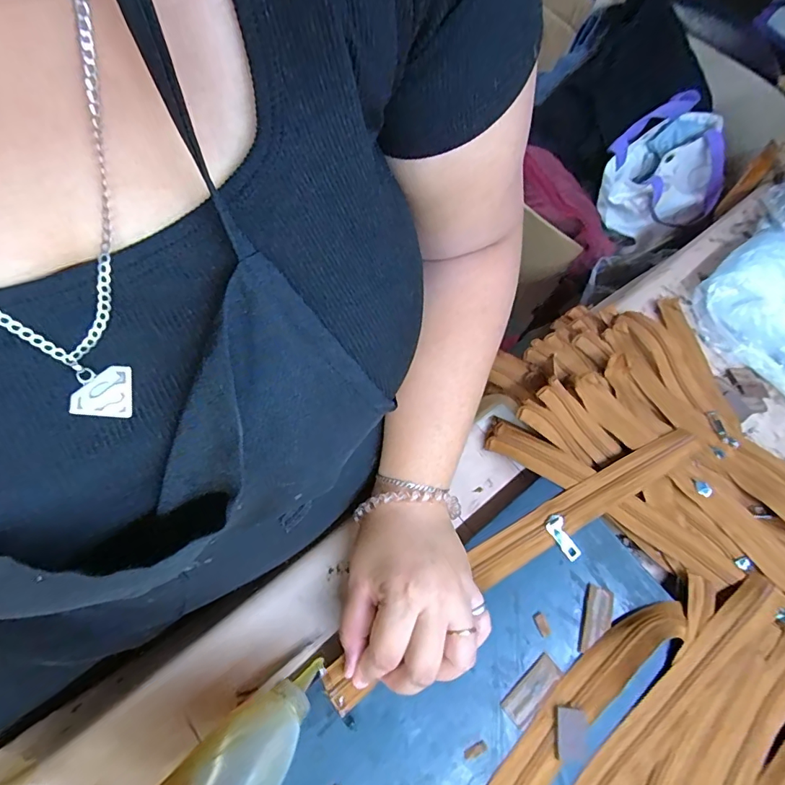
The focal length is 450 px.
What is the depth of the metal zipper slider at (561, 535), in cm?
36.4
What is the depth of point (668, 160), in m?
0.661
